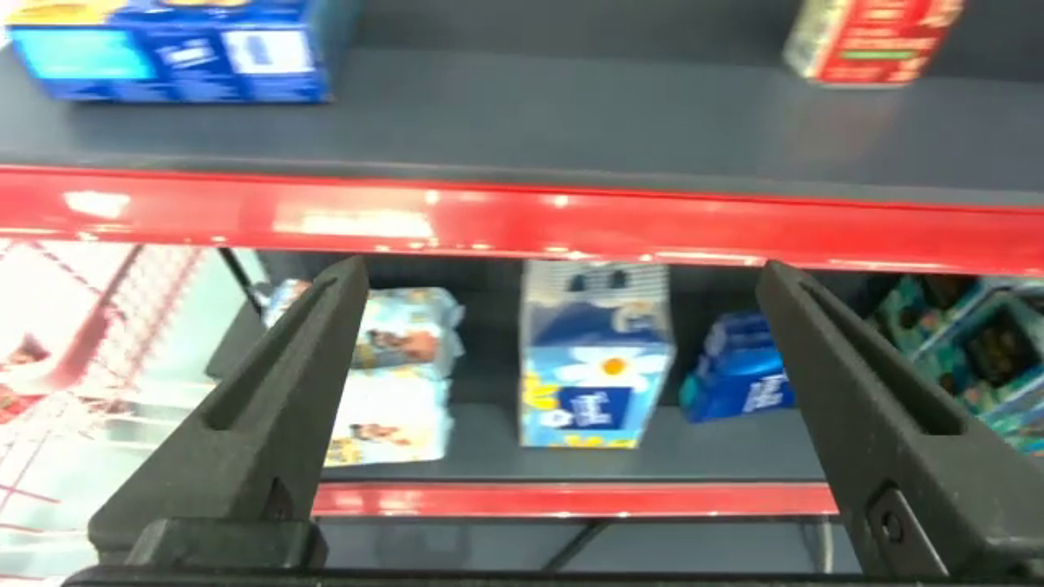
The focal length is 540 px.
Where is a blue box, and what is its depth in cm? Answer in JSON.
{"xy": [596, 344], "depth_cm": 49.4}
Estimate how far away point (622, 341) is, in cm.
49.6
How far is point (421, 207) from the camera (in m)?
0.288
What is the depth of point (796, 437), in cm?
66.0
